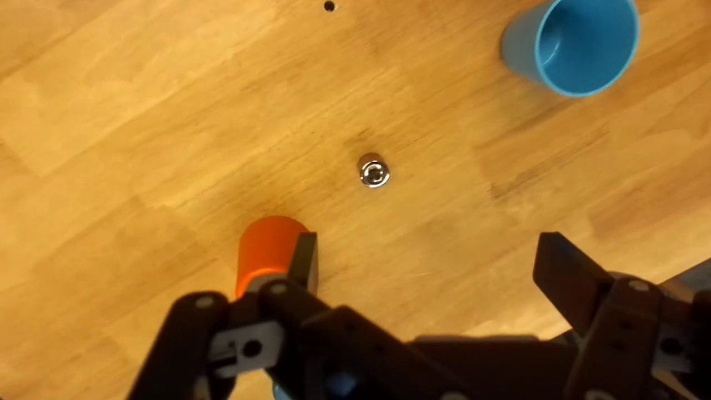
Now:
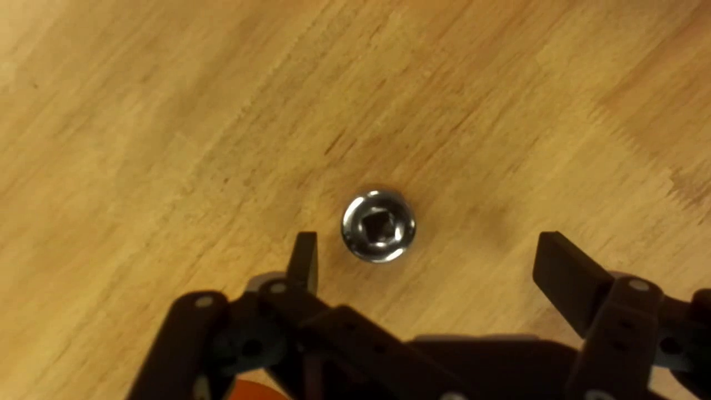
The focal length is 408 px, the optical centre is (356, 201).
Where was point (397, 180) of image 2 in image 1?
[385, 154]
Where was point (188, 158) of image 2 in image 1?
[299, 118]
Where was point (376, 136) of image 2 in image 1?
[382, 133]
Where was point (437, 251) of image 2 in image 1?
[391, 188]
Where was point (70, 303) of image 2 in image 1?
[223, 165]
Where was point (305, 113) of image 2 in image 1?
[356, 115]
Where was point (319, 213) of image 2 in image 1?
[348, 158]
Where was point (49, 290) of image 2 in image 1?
[215, 156]
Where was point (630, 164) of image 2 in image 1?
[477, 175]
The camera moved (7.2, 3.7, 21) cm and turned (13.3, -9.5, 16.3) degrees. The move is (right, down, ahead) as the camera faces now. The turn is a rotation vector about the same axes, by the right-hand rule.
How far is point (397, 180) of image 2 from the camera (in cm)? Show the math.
In image 1: (385, 154)
Lens distortion: small
With the camera's turn undone = (385, 154) rotated by (-13.3, 9.5, -16.3) degrees = (452, 232)
Parallax in x = 452 − 397 = 55 px
Pixels from centre = 452 − 356 = 96 px
Depth = (focal length × move right − pixels from centre × move ahead) / parallax = (408 × 7.2 − 96 × 21) / 55 = (2937.6 − 2016) / 55 = 921.6 / 55 = 16.8 cm
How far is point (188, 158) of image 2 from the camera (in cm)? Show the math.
In image 1: (299, 118)
Lens distortion: small
With the camera's turn undone = (299, 118) rotated by (-13.3, 9.5, -16.3) degrees = (360, 222)
Parallax in x = 360 − 188 = 172 px
Pixels from centre = 360 − 356 = 4 px
Depth = (focal length × move right − pixels from centre × move ahead) / parallax = (408 × 7.2 − 4 × 21) / 172 = (2937.6 − 84) / 172 = 2853.6 / 172 = 16.6 cm
